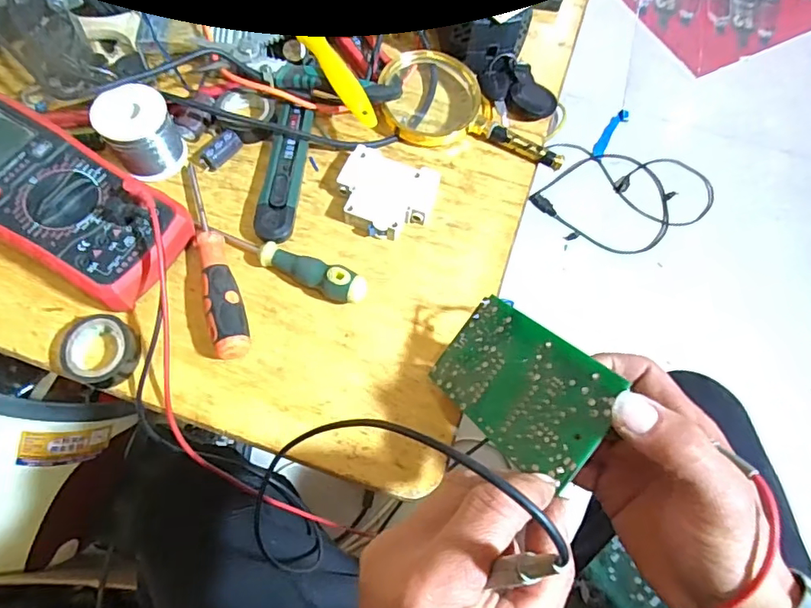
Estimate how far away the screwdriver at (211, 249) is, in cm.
37.9
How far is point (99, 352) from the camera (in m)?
0.341
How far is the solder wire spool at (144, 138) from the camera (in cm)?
40.0
